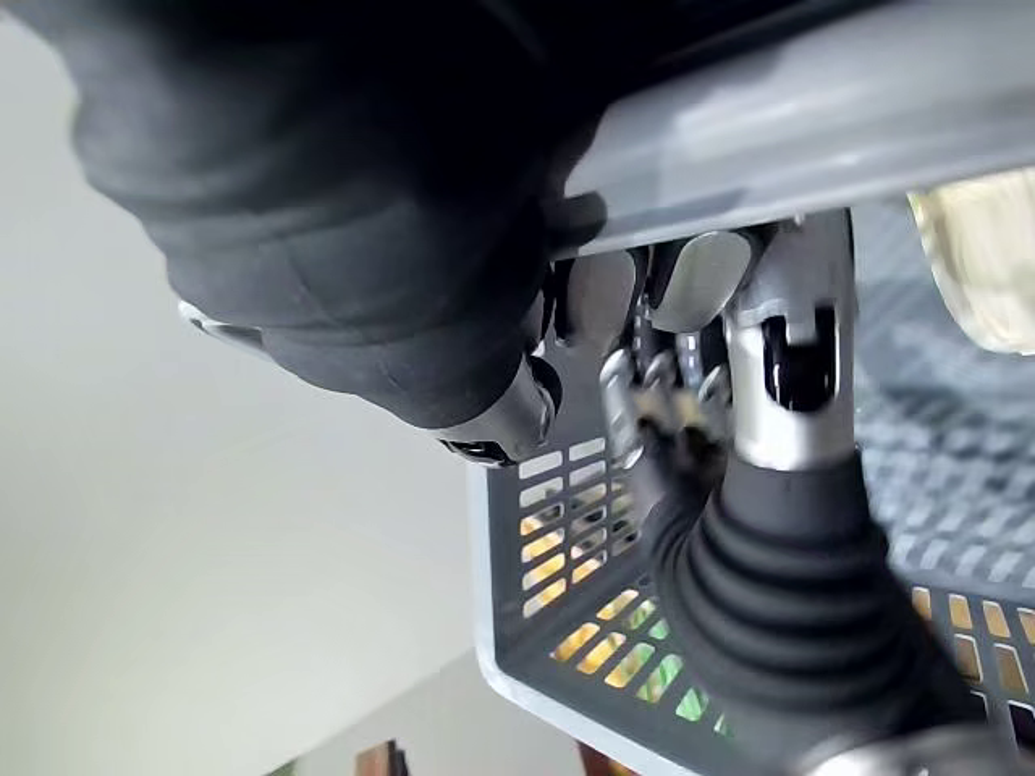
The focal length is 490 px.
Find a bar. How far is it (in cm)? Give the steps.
Position in the image: (843, 113)
Edges: (788, 41), (823, 207)
Apparent size = √((823 - 788)² + (207 - 41)²) = 170 px
Actual size ≈ 2.1 cm
Distance from the camera = focal length · actual size / apparent size = 490 · 2.1 / 170 = 6.1 cm
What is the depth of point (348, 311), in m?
0.065
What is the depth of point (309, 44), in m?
0.035
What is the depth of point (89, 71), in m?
0.043
